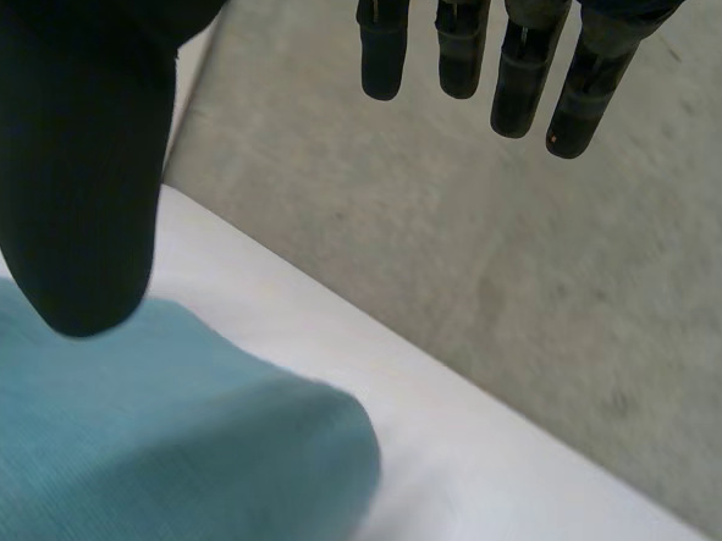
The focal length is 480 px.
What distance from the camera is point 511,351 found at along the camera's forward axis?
0.57 m

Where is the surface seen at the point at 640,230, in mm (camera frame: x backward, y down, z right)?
(-508, -43, 299)

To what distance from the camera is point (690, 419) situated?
48.9cm

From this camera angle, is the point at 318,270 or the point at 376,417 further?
the point at 318,270

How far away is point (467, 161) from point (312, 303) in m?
0.27

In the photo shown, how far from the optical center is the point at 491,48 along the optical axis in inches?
22.81

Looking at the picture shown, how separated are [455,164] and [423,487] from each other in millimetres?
391

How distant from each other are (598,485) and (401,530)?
28.6 centimetres

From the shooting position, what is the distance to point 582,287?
53.7 cm

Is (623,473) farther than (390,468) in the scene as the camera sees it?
Yes

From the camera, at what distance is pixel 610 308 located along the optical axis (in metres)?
0.52

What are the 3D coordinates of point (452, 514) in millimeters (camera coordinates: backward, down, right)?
(-343, 174, 65)

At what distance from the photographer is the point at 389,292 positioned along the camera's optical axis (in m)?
0.65

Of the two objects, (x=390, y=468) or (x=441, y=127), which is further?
(x=441, y=127)

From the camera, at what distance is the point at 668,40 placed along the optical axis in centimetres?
49.4

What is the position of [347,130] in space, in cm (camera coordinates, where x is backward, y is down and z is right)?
(-67.7, -19.8, -1.9)

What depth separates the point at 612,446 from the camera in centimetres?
52.3

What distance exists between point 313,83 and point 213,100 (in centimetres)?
20.1

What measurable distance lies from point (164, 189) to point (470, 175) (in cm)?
51.1

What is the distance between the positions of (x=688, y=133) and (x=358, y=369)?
420mm

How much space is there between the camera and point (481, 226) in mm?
590
